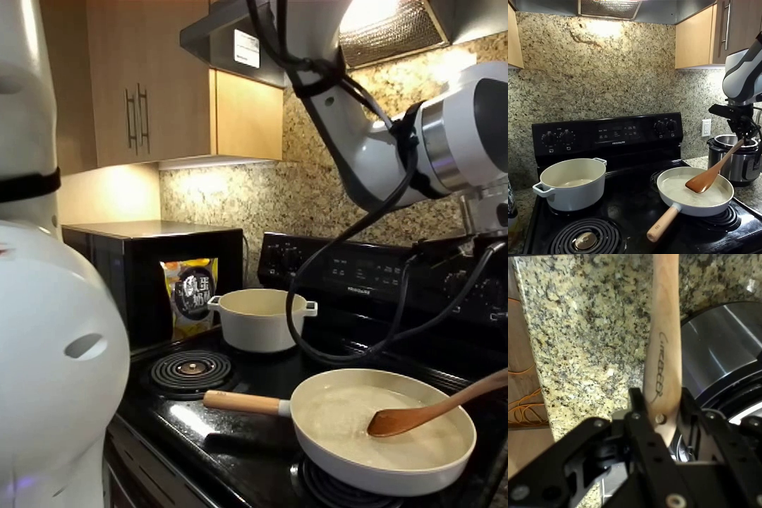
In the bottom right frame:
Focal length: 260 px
Input: The spot at pixel column 700, row 305 vs the spot at pixel column 512, row 360: is the first one farther from the camera?
Output: no
Input: What depth does the camera see the granite counter at column 584, row 324 at? Reply in plain English.
Output: Looks like 41.5 cm.
Input: how far away is the spot at pixel column 707, row 440 from the camera in this shot
Reply in plain English.
Output: I'd say 11.3 cm.
